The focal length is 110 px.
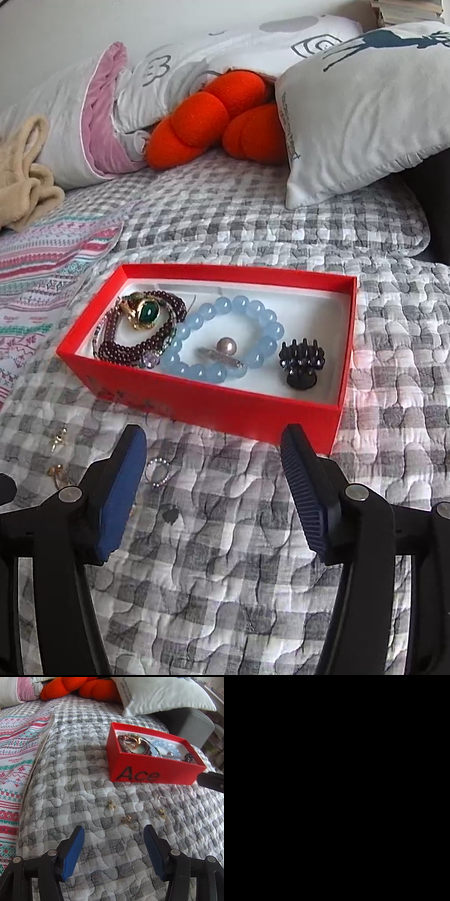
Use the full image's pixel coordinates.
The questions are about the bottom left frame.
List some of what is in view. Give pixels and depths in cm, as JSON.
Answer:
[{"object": "quilt", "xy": [192, 832], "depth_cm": 16.8}]

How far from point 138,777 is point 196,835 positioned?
14.0 centimetres

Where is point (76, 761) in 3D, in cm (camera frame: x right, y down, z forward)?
(-6.1, -4.8, 20.9)

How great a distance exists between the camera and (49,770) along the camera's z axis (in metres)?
0.189

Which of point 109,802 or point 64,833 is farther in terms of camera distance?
point 109,802

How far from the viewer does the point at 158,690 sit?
332 millimetres

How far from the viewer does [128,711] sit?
401 millimetres

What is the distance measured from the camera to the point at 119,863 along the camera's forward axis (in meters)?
0.123

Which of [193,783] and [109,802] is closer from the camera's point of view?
[109,802]

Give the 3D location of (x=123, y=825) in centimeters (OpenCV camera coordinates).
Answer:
(1.4, 4.6, 15.5)

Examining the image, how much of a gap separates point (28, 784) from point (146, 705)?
0.436m

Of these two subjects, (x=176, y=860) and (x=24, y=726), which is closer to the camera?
(x=176, y=860)

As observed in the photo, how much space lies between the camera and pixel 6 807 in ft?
0.572

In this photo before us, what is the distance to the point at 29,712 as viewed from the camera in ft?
1.378

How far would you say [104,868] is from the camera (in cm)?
11.6

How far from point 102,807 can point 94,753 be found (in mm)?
113

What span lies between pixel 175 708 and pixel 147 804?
0.425 metres

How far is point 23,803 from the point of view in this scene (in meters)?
0.185
